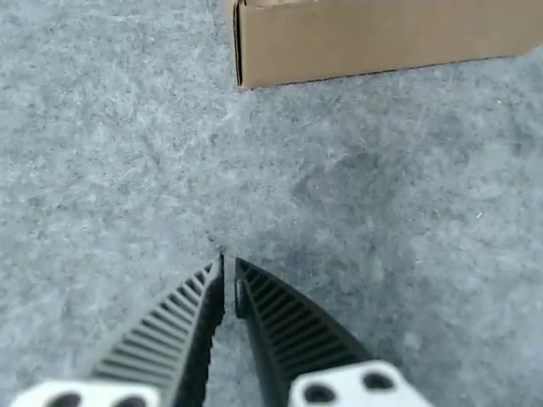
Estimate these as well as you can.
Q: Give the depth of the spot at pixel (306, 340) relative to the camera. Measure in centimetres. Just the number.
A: 9.1
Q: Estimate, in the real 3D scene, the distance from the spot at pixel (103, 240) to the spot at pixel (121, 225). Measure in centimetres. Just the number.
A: 0.9
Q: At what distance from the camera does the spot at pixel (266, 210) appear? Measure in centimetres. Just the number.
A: 15.2
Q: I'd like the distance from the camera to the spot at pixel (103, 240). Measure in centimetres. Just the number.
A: 15.1
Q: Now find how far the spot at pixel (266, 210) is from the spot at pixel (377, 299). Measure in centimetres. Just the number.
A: 5.4
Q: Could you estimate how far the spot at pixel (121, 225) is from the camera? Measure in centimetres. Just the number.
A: 15.2
